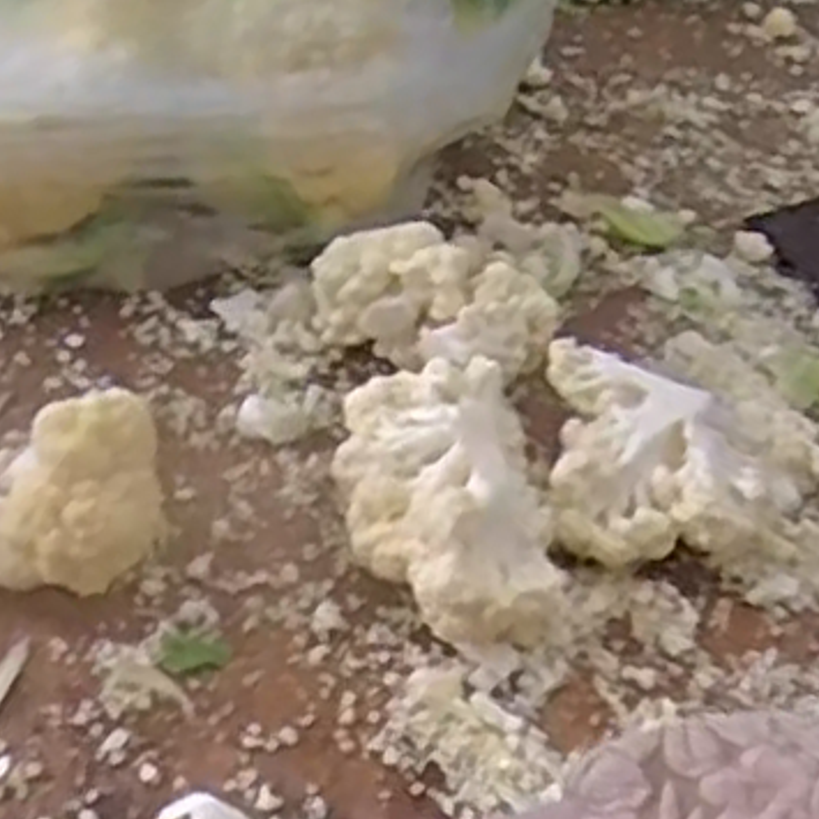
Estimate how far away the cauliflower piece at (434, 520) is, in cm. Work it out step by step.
Edges: (401, 372), (482, 647)
Actual size ≈ 13.1 cm
Size in pixels = √((482 - 401)² + (647 - 372)²) = 287 px
Focal length ≈ 1390 px
Distance from the camera = focal length · actual size / size in pixels = 1390 · 13.1 / 287 = 63.4 cm
